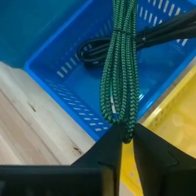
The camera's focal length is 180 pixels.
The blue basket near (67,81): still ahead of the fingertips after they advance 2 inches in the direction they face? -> yes
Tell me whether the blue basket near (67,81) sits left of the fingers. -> yes
